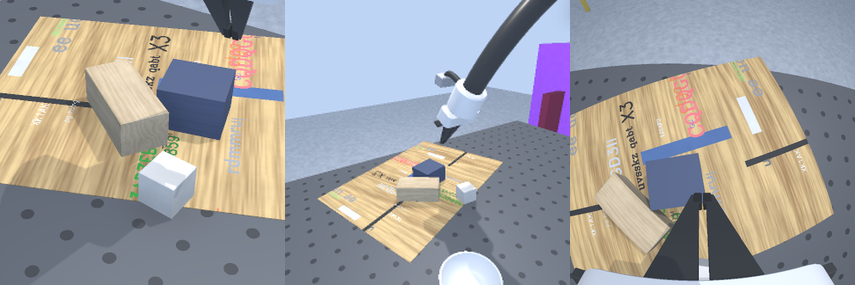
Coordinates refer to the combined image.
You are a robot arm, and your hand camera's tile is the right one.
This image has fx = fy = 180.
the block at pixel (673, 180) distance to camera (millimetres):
209
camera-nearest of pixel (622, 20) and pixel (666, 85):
pixel (666, 85)
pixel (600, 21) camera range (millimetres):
1660
